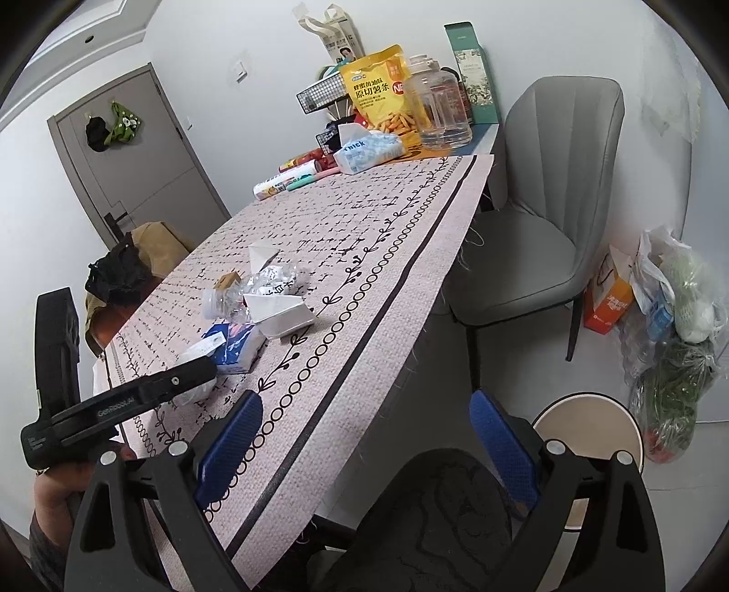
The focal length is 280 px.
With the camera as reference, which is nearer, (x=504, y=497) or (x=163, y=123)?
(x=504, y=497)

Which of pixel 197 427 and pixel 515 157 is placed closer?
pixel 197 427

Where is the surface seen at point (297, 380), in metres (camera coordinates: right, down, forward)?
(-0.048, 0.048, 0.193)

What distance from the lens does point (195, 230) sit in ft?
5.473

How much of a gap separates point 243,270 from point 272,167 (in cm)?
124.2

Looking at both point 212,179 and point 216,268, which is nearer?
point 216,268

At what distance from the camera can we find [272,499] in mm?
134

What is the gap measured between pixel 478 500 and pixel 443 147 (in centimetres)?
60.8

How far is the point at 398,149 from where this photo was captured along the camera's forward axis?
53.4 cm

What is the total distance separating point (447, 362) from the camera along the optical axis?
3.317 feet

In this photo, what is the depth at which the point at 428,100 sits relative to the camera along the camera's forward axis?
44.1 centimetres

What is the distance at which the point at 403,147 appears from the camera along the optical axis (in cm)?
53.7

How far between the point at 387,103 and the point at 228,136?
121.9cm

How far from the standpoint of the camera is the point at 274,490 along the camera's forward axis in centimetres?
13.8

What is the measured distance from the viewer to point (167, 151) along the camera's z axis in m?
1.326

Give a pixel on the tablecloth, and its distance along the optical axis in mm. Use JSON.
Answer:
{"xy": [387, 255], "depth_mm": 268}

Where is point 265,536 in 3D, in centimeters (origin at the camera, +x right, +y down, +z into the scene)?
(-5.9, 13.4, 11.9)

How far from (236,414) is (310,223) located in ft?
1.208
